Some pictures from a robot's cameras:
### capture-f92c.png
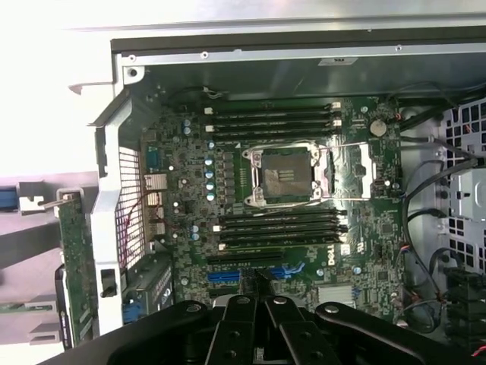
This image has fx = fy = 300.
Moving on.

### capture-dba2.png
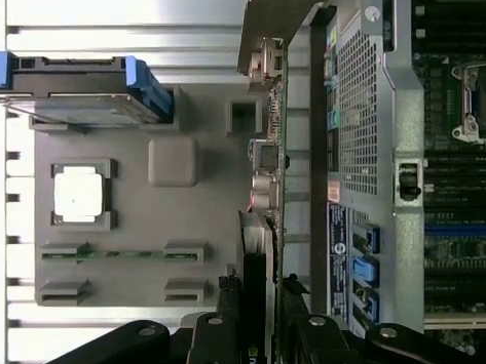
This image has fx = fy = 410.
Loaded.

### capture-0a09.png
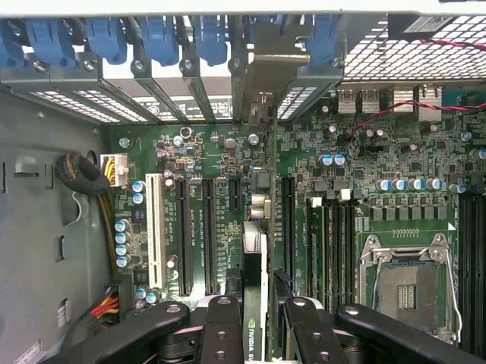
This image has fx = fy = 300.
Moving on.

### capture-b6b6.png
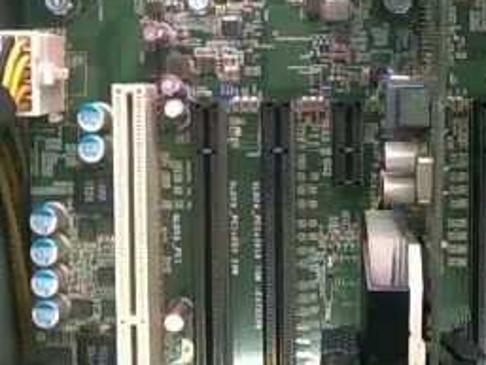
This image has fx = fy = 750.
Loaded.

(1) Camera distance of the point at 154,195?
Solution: roughly 225 mm
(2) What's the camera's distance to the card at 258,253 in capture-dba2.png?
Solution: roughly 141 mm
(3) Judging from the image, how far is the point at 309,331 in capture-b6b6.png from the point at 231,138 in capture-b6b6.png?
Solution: roughly 63 mm
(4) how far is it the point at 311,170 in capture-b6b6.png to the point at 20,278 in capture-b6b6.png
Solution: roughly 91 mm
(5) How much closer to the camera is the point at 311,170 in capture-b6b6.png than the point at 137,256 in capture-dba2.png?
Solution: 139 mm
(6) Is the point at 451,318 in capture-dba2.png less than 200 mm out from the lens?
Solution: no
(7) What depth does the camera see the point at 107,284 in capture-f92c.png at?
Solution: roughly 207 mm
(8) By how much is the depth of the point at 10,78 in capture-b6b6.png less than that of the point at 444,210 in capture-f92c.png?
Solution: 172 mm
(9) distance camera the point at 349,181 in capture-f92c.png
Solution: roughly 360 mm
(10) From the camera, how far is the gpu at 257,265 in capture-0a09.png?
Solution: roughly 139 mm
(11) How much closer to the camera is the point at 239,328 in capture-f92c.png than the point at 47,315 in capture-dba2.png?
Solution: 302 mm
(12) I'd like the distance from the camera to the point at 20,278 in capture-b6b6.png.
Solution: roughly 234 mm
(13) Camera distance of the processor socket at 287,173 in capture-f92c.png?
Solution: roughly 356 mm
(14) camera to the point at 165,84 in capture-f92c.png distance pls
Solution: roughly 266 mm
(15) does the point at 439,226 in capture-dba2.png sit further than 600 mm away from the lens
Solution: no
